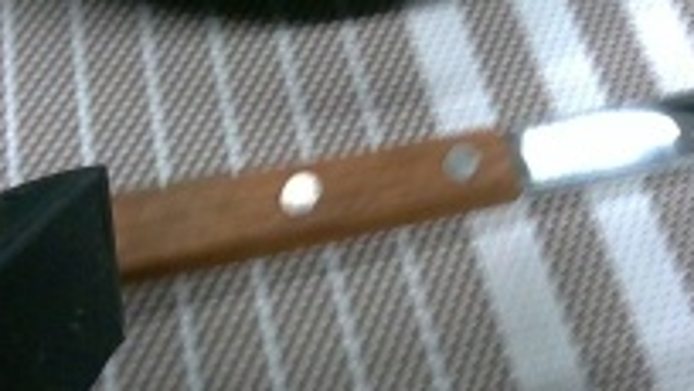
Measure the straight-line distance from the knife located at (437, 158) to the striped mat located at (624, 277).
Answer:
0.04m
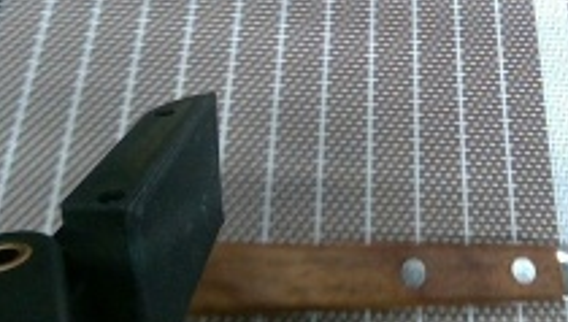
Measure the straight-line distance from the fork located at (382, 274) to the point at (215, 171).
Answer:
0.05m
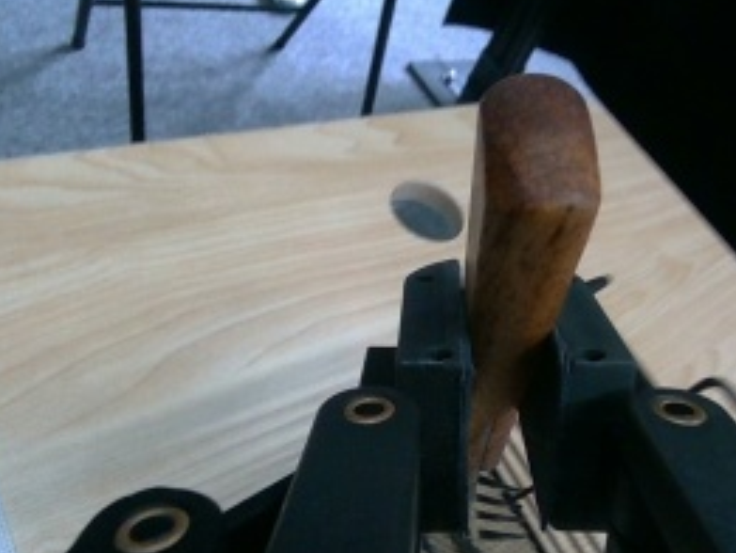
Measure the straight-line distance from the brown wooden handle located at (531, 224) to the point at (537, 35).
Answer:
1.50m
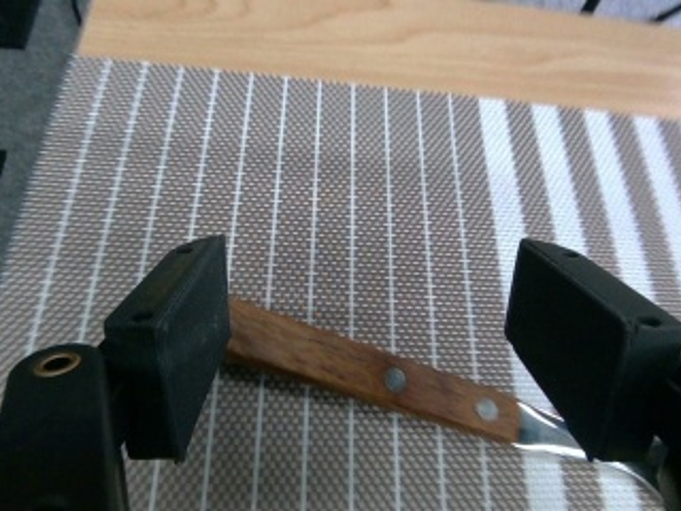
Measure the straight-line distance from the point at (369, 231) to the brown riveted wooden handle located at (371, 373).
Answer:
0.05m
